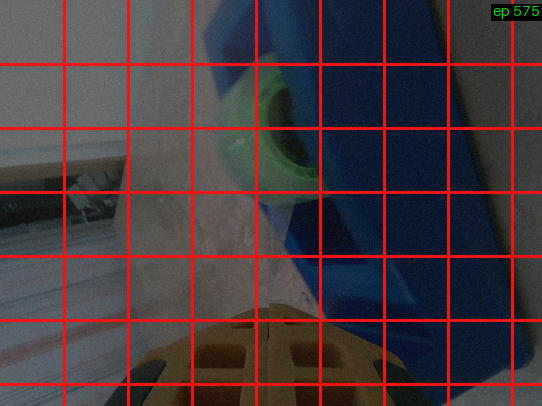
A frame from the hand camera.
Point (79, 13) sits 15.8 inches from the camera.
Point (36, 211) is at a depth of 134.0 inches.
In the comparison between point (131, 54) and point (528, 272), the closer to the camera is point (528, 272).
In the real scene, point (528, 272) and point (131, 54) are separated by 20.9 inches, point to point.
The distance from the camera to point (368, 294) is 4.2 inches.
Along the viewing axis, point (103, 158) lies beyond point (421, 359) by 25.1 inches.
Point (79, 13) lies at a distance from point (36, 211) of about 146.2 inches.
